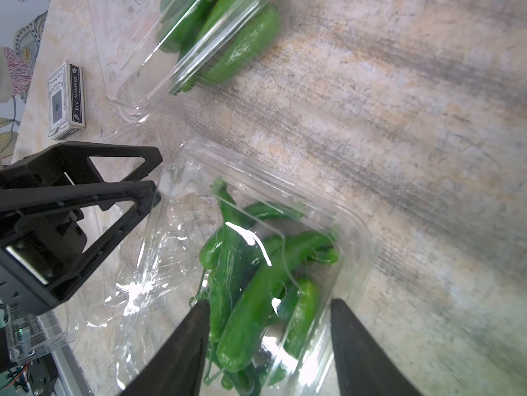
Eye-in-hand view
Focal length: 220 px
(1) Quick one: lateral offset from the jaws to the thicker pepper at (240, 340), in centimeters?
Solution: 1.7 centimeters to the left
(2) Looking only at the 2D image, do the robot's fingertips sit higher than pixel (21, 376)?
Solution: Yes
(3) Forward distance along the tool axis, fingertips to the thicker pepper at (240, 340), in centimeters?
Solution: 1.6 centimeters
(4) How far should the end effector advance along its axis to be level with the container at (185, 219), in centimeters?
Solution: 12.4 centimeters
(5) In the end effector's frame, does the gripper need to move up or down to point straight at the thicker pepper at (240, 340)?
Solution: Down
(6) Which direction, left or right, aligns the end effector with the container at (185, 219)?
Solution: Left
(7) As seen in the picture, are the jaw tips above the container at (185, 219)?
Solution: No
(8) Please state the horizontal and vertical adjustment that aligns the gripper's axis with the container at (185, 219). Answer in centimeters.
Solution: 8.6 centimeters to the left, then 3.7 centimeters down
